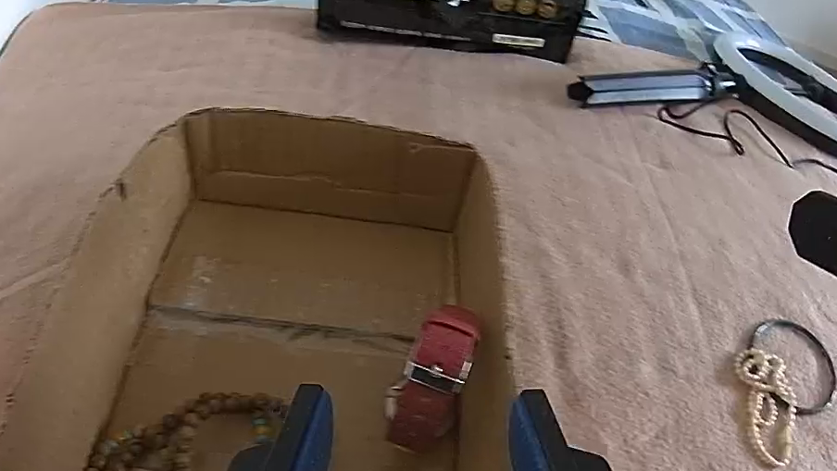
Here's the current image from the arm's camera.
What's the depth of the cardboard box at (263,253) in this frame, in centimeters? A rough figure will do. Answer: I'd say 29 cm.
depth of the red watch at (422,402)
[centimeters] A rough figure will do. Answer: I'd estimate 20 cm.
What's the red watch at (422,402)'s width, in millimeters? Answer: 22 mm, roughly.
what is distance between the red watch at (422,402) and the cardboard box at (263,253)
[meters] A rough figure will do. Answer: Estimated: 0.14 m.
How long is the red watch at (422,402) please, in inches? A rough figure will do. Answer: My estimate is 2 in.
